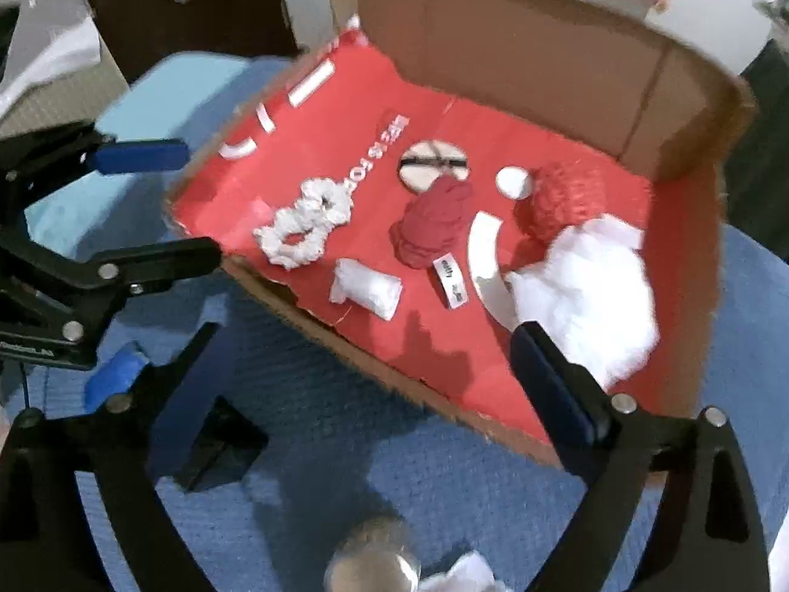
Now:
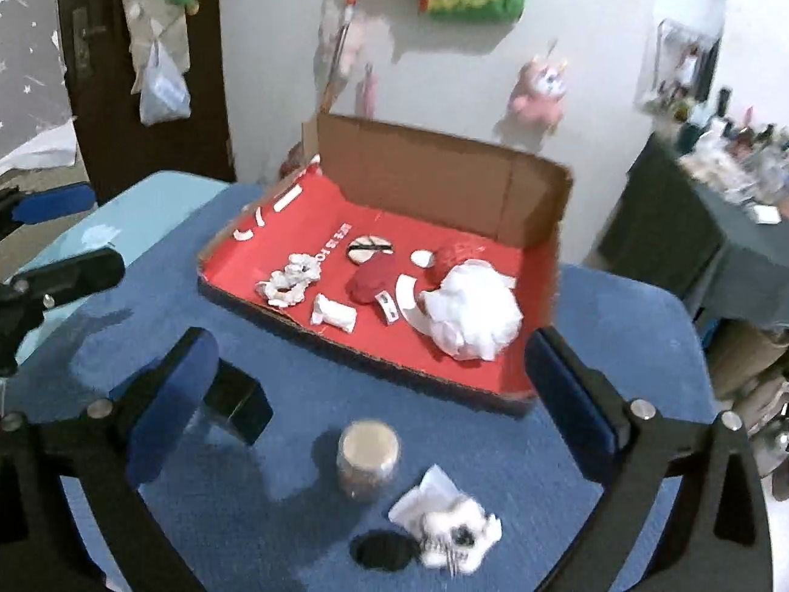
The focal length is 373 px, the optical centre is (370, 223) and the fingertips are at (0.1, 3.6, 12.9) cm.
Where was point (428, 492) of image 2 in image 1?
[458, 576]
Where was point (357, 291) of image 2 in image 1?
[406, 244]
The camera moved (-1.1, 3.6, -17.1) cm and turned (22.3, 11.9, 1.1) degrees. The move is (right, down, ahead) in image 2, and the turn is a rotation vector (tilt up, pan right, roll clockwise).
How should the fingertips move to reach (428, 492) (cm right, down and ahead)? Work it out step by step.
In image 1: (458, 576)
Lens distortion: too large to triangulate
Depth ≈ 22.6 cm
Right of the camera ≈ 4.4 cm
Down from the camera ≈ 20.3 cm
Offset = (right, down, depth) - fingertips = (4.4, 20.3, 22.6) - (0.1, 3.6, 12.9) = (4.3, 16.7, 9.7) cm
Between the fingers? no
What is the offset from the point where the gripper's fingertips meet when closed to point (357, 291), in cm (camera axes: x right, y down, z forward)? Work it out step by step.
In image 1: (406, 244)
Lens distortion: small
Corrected for the turn = (406, 244) rotated by (-22.3, -11.9, -1.1) degrees = (329, 402)
Parallax in y = 402 - 291 = 111 px
Pixels from centre = 402 - 223 = 179 px
Depth = (focal length · move down - pixels from centre · move ahead) / parallax = (373 · 3.6 - 179 · (-17.1)) / 111 = (1342.8 - (-3060.9)) / 111 = 4403.7 / 111 = 39.7 cm
Right of the camera = (x - centre x) · depth / focal length = (357 - 370) · 39.7 / 373 = -1.4 cm
Down from the camera = (y - centre y) · depth / focal length = (291 - 223) · 39.7 / 373 = 7.2 cm
Offset = (right, down, depth) - fingertips = (-1.4, 7.2, 39.7) - (0.1, 3.6, 12.9) = (-1.5, 3.6, 26.8) cm
Between the fingers? no
